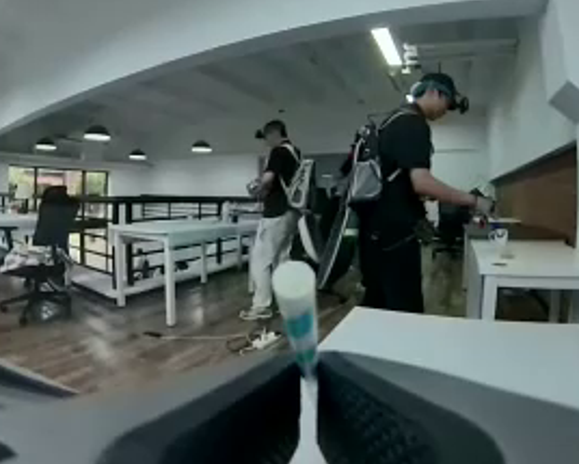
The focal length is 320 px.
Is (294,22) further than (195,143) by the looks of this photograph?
No

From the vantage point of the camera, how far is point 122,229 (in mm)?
2626

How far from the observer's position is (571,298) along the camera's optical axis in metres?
1.506

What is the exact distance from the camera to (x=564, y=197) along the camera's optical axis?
2.113 m

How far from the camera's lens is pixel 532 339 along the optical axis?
1.887 feet

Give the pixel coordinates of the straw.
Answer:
(297, 309)

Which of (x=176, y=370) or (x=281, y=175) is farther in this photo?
(x=281, y=175)

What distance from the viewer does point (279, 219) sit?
265.8 cm

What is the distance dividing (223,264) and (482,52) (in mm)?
4242

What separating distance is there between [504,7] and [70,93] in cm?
421.8

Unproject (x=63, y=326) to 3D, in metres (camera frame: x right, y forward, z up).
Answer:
(-1.728, 2.231, -0.764)

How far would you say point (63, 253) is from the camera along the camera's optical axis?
2.469 metres

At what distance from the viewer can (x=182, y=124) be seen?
473.3 centimetres

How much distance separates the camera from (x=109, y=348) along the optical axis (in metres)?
2.023

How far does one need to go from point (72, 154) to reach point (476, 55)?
6.074m

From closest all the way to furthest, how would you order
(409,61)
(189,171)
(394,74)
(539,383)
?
1. (539,383)
2. (409,61)
3. (394,74)
4. (189,171)

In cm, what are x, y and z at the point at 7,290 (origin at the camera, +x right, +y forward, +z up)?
(-281.5, 272.1, -65.4)

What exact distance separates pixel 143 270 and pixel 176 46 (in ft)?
7.411
